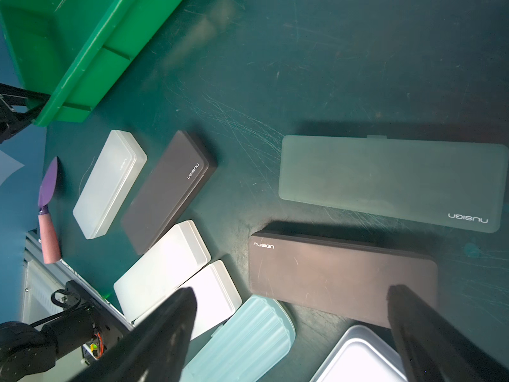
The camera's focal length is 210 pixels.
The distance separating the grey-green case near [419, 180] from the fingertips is 162 mm.
